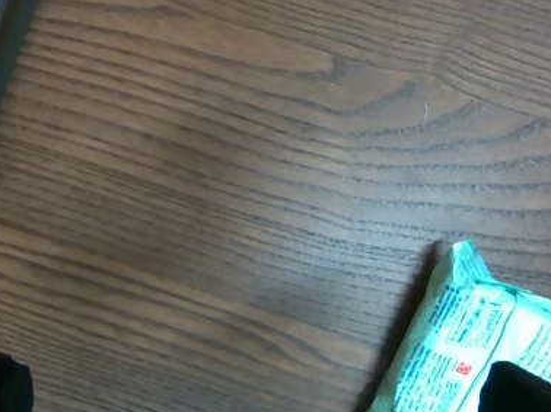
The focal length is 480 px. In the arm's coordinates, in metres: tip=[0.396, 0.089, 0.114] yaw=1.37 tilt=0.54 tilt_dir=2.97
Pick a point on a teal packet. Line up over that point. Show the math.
Teal packet: at (484, 322)
Going straight down, the gripper lands at: (252, 312)
Error right in the picture ≈ 0.091 m
Error up in the picture ≈ 0.000 m
Picture right, in the arm's axes = (cos(yaw), sin(yaw)) = (cos(1.37), sin(1.37)) = (0.199, 0.980)
Picture up, in the arm's axes = (-sin(yaw), cos(yaw)) = (-0.980, 0.199)
Move = error right · picture right + error up · picture up = 0.091 · (0.199, 0.980) + 0.000 · (-0.980, 0.199) = (0.018, 0.089) m
Target = tip + move = (0.396, 0.089) + (0.018, 0.089) = (0.414, 0.178) m
Distance to move = √(0.018² + 0.089²) = 0.091 m
Already lined up (within 0.02 m)? 0.091 ≥ 0.02, so no
